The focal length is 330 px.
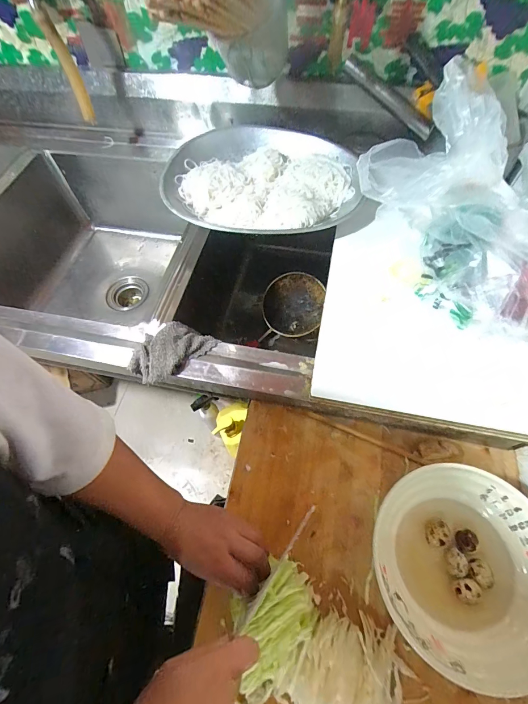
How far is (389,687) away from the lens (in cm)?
34.3

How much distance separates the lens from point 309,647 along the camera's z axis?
1.154ft

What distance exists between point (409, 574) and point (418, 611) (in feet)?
0.170

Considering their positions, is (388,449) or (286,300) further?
(286,300)

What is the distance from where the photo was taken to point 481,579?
37.1 cm

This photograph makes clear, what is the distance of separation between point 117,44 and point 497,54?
71.4cm

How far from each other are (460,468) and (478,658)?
0.180 meters

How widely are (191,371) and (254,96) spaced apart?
605mm

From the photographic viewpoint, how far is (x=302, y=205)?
1.833ft

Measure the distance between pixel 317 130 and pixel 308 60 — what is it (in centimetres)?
11.9

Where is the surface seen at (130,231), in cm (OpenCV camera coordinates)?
(-39.1, -35.2, 95.7)

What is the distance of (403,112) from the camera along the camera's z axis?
0.674 metres

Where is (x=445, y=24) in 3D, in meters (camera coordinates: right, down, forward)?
(0.310, -0.558, 0.557)

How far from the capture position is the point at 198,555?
1.181 feet

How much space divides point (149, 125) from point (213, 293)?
0.436 metres

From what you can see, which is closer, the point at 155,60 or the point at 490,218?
the point at 490,218

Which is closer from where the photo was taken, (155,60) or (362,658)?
(362,658)

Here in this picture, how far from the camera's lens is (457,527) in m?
0.401

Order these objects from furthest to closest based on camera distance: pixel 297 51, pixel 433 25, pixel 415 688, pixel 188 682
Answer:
pixel 297 51, pixel 433 25, pixel 415 688, pixel 188 682

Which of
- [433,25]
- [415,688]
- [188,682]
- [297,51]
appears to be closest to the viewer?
[188,682]

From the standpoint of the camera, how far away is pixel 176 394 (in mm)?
1294

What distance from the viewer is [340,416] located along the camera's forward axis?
49.5cm

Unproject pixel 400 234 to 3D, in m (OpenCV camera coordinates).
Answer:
(0.200, -0.172, 0.478)
